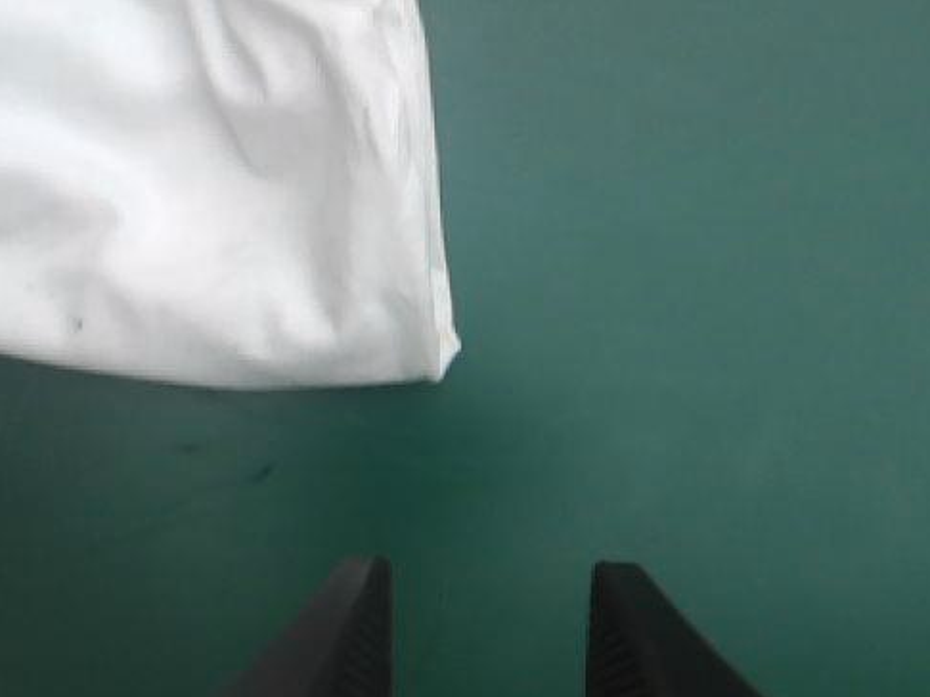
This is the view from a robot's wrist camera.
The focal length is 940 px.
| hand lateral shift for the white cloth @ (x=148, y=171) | left 8 cm |
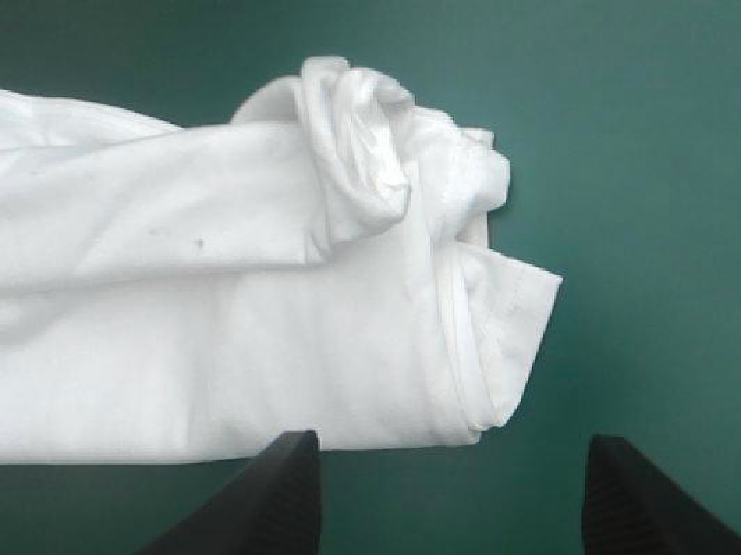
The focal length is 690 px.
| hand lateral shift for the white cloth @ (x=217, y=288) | left 8 cm |
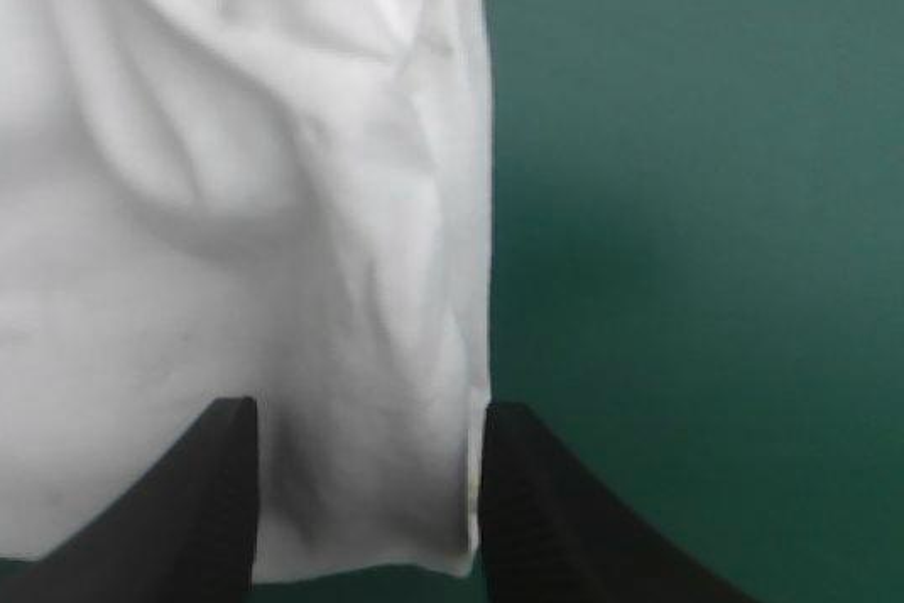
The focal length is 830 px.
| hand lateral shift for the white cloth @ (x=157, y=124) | left 3 cm |
